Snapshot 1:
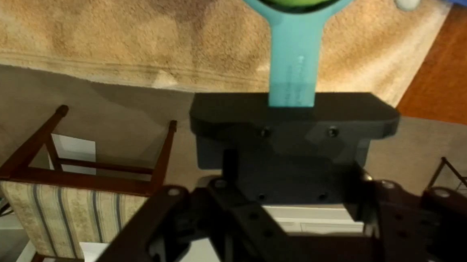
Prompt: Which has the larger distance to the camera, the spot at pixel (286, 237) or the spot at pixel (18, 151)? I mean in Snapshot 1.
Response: The spot at pixel (18, 151) is farther.

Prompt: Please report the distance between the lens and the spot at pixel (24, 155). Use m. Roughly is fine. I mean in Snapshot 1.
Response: I'd say 1.00 m.

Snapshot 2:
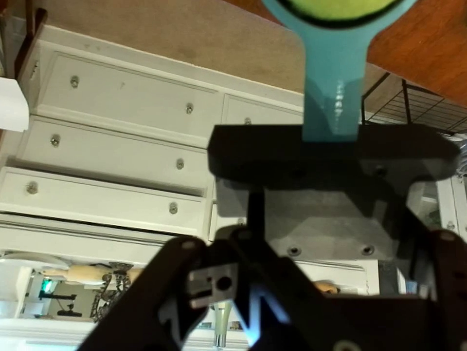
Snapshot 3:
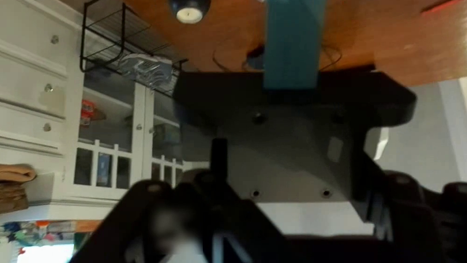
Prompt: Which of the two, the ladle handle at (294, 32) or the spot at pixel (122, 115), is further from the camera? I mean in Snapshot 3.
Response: The spot at pixel (122, 115), by depth.

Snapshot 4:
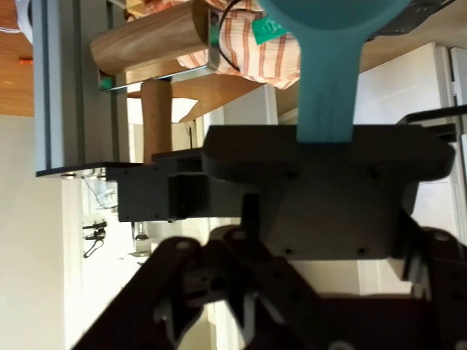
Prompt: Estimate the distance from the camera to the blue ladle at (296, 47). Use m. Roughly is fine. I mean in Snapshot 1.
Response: I'd say 0.13 m.

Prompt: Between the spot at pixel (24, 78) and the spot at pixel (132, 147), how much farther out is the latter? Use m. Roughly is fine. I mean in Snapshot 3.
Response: 0.55 m more distance.

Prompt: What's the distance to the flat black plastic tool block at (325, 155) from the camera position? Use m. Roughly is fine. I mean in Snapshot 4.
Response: That's 0.13 m.

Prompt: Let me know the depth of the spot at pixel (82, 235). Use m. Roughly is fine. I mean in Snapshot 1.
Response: Looks like 1.05 m.

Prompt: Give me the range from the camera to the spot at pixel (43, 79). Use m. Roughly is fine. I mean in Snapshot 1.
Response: About 1.19 m.

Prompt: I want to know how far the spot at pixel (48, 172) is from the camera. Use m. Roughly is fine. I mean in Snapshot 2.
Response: That's 1.22 m.

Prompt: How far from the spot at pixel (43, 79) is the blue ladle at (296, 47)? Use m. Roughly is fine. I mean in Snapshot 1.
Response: About 1.34 m, straight-line.

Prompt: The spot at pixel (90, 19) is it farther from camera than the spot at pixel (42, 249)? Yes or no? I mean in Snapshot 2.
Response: yes

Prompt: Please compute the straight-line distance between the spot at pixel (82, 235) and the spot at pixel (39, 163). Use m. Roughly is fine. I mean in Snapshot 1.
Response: Around 0.42 m.

